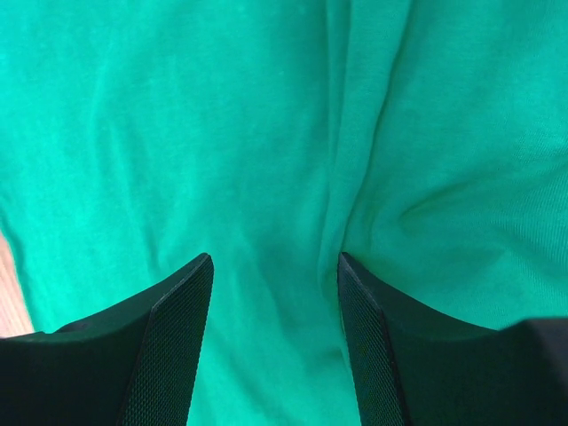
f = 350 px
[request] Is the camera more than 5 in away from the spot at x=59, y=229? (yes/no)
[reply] Yes.
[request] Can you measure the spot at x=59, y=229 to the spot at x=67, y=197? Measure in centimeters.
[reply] Straight line: 2.2 cm.
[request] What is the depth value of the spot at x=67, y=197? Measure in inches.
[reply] 8.0 in from the camera.
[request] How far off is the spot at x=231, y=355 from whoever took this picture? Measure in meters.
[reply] Roughly 0.189 m.
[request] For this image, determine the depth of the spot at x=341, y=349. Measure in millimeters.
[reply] That's 166 mm.
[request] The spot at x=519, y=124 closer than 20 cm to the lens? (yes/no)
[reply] Yes.
